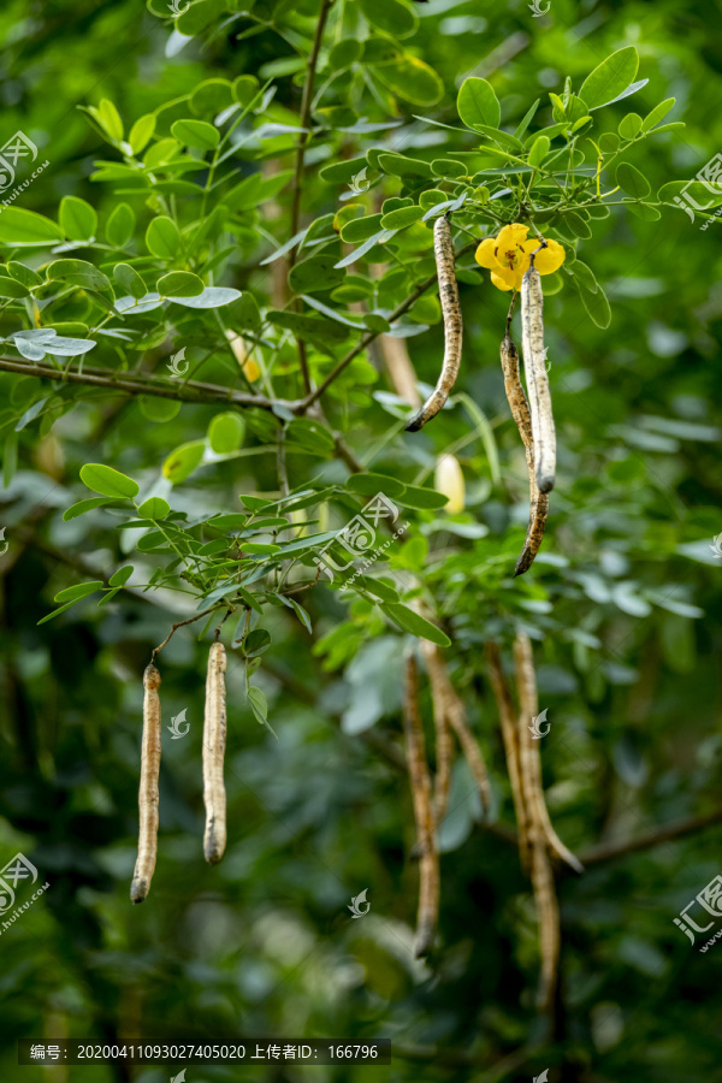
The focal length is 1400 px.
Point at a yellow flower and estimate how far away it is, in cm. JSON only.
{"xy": [516, 256], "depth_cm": 52.7}
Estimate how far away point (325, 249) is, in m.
0.614
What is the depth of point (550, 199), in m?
0.541
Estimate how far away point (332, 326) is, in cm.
62.3
